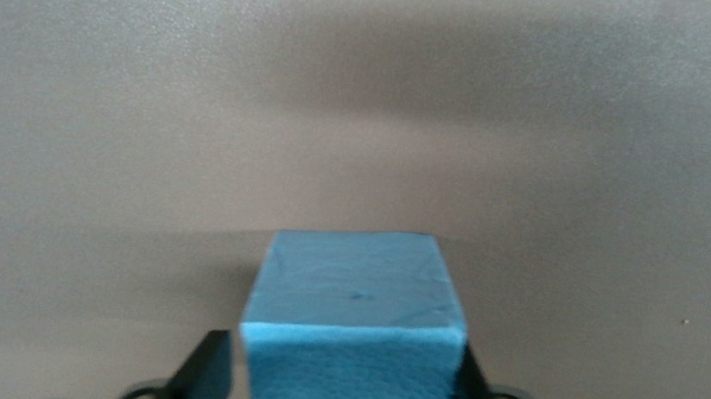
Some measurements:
[request] Figure out the distance from the fingertips to the blue block @ (353, 327). Round it.
[reply] Approx. 0.06 m.
